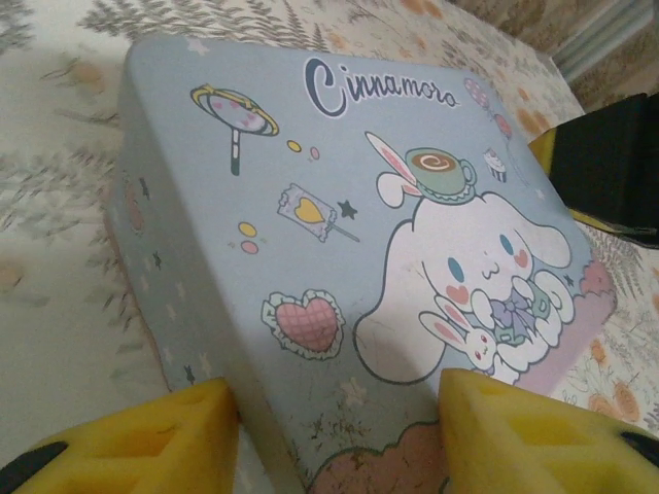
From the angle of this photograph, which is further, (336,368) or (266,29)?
(266,29)

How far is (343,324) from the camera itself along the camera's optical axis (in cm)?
8.9

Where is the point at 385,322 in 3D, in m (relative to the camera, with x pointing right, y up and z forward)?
(0.013, -0.018, 0.096)

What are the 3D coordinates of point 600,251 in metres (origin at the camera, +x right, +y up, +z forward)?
(0.260, -0.004, 0.385)

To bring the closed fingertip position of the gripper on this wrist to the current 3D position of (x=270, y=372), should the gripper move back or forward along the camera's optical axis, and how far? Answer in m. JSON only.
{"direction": "back", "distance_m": 0.018}

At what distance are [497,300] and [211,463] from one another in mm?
92

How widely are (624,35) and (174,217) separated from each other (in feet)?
2.436

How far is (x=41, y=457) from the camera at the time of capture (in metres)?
0.061

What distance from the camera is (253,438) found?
0.272 ft

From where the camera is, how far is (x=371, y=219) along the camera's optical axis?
109mm

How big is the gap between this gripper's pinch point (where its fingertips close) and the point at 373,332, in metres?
0.017

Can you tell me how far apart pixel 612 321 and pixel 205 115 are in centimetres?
36.6

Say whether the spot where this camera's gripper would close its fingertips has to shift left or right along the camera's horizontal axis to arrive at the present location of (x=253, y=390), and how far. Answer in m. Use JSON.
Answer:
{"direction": "left", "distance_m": 0.017}

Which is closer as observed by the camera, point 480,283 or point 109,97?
point 480,283

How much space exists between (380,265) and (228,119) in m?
0.052

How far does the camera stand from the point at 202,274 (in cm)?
8.3

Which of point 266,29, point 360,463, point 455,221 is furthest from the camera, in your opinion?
point 266,29

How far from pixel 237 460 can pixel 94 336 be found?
6.6 centimetres

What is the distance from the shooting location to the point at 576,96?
0.649 metres

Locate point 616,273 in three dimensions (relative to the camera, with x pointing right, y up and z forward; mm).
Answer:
(273, -25, 383)

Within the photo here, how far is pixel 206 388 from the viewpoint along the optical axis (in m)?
0.084

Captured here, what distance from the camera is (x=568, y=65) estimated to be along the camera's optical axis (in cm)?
62.6

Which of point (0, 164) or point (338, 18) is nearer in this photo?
point (0, 164)

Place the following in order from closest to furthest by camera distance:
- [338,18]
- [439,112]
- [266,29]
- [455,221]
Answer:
[455,221] < [439,112] < [266,29] < [338,18]

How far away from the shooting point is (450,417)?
8.4 cm

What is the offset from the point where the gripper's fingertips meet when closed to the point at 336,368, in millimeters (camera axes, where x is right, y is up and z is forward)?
(-1, 9, -11)

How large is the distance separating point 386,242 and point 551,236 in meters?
0.089
